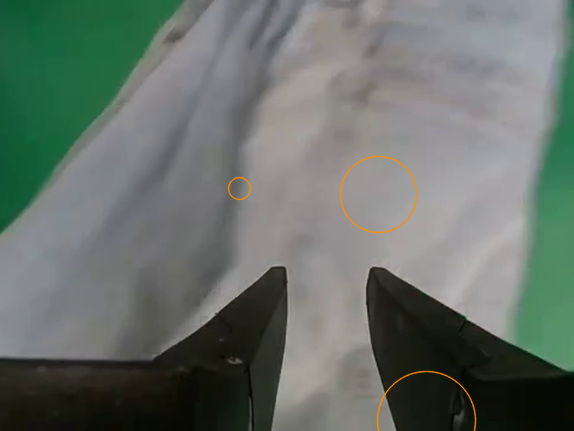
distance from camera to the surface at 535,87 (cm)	28.0
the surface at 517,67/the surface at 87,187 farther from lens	surface at 517,67
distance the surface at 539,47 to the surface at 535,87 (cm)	3.5
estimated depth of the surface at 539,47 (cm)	28.9
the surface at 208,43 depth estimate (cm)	26.2
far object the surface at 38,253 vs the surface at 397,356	surface at 38,253
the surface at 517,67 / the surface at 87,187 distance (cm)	30.5
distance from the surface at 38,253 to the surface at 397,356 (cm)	22.1
